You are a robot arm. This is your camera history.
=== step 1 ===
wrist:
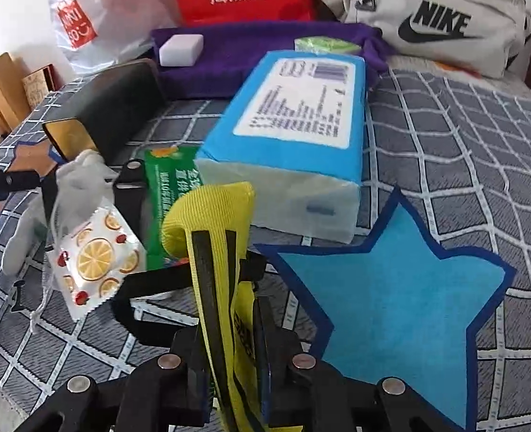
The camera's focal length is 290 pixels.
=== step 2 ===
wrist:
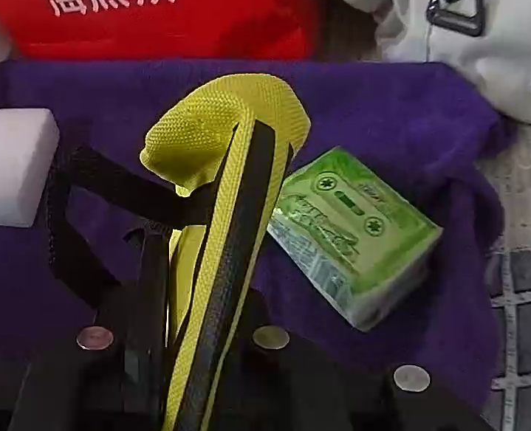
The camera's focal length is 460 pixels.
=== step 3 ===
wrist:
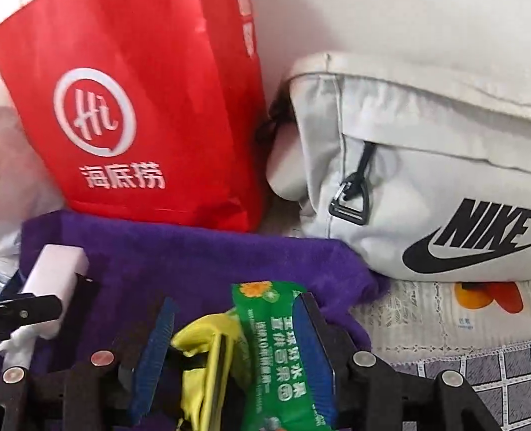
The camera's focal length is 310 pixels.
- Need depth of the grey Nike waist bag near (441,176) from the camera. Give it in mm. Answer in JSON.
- {"answer_mm": 189}
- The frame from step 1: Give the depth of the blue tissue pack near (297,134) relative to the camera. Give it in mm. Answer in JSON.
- {"answer_mm": 152}
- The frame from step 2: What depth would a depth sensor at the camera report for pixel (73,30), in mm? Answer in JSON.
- {"answer_mm": 267}
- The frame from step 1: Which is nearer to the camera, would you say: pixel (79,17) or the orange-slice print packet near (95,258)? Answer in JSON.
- {"answer": "orange-slice print packet near (95,258)"}
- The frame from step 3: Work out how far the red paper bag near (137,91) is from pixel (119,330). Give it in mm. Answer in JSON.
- {"answer_mm": 198}
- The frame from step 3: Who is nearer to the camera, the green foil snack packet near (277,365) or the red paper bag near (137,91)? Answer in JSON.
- {"answer": "green foil snack packet"}
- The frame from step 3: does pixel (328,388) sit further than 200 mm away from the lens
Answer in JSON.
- {"answer": false}
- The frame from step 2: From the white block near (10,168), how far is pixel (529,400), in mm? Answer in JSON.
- {"answer_mm": 308}
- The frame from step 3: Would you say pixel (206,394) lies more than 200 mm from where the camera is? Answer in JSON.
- {"answer": false}
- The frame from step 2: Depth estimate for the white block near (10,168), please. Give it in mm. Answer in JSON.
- {"answer_mm": 247}
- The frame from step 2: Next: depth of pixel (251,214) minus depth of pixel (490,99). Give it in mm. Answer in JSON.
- {"answer_mm": -143}
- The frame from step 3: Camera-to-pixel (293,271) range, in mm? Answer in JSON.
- {"answer_mm": 251}
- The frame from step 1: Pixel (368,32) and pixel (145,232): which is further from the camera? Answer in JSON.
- {"answer": "pixel (368,32)"}
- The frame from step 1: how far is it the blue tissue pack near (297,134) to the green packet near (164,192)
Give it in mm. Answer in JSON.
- {"answer_mm": 98}
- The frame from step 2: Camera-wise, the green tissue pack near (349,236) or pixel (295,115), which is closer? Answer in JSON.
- {"answer": "pixel (295,115)"}
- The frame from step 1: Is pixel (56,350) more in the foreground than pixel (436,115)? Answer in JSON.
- {"answer": true}
